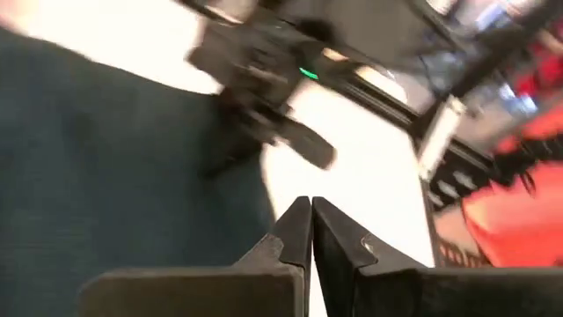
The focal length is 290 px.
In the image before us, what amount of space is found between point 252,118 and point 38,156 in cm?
17.4

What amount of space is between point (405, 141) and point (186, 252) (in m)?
0.444

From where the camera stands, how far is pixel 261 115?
0.251 meters

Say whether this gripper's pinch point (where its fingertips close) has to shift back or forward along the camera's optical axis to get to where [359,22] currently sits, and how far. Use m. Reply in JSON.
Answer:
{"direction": "forward", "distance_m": 0.074}

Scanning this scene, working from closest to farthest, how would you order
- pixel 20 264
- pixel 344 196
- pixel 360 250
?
pixel 360 250 < pixel 20 264 < pixel 344 196

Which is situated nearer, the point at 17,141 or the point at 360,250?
the point at 360,250

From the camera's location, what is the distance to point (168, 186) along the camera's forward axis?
26.5 centimetres

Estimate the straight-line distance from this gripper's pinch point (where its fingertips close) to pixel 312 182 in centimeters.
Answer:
25.6

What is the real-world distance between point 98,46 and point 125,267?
0.258 metres

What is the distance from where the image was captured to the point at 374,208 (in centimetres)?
38.8

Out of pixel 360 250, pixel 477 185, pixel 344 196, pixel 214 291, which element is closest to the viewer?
pixel 214 291

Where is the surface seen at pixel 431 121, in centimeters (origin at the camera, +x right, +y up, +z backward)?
(28.2, 7.5, -54.2)

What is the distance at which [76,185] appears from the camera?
0.227 meters

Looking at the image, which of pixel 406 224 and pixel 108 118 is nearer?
pixel 108 118

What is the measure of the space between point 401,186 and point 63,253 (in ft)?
1.386

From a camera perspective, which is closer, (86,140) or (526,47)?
(86,140)

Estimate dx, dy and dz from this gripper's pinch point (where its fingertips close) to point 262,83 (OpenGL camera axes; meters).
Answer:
(-0.027, 0.080, -0.114)

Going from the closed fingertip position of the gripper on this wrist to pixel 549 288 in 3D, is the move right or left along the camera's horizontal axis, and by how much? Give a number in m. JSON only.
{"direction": "right", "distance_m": 0.023}

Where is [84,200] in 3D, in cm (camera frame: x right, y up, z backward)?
(-15.9, -3.1, -22.4)

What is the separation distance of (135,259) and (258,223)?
11.4 cm

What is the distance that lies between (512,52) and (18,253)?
659 millimetres

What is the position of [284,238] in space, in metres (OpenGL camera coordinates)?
(0.000, -0.019, -0.071)

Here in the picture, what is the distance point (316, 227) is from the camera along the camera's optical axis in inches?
3.50

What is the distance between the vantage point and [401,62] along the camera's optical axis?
0.187 m

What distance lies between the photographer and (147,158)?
26.9 centimetres

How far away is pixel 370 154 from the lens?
1.505ft

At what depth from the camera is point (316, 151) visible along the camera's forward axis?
220 mm
